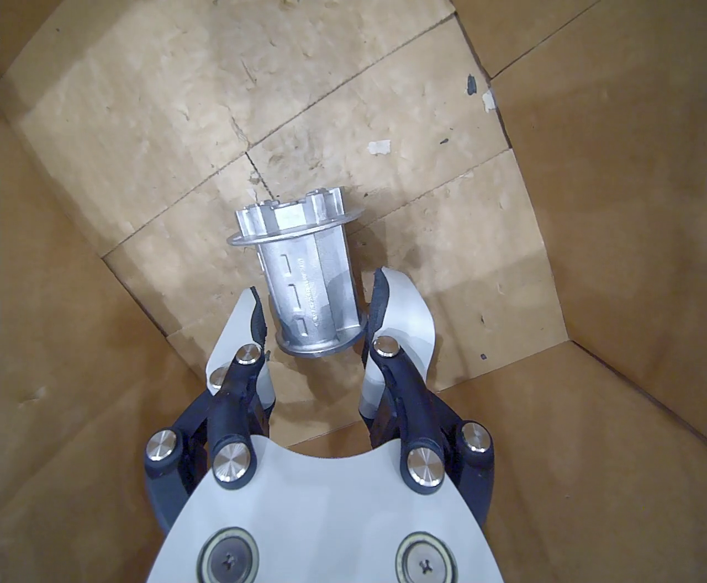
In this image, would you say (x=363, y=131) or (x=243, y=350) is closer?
(x=243, y=350)

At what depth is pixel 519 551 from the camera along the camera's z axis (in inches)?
3.44

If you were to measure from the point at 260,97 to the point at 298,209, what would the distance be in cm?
6.9

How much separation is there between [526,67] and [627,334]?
0.375 feet

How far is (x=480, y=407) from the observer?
0.476ft

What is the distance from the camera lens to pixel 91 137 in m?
0.133

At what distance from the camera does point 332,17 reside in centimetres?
11.1

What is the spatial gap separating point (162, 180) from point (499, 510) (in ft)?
0.719

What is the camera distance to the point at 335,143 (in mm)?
128

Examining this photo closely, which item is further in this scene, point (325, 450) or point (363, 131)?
point (325, 450)

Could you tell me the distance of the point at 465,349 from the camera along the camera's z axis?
0.160 meters

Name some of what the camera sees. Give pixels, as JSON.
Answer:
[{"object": "cardboard box", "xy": [607, 221]}]

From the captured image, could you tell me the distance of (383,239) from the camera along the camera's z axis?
0.142m

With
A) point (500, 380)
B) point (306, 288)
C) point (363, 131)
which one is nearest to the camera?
point (306, 288)

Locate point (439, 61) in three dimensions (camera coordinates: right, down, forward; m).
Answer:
(0.045, -0.100, 0.113)

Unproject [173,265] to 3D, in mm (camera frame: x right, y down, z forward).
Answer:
(-97, -10, 155)

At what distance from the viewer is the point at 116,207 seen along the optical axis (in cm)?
14.5

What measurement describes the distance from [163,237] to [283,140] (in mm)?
86
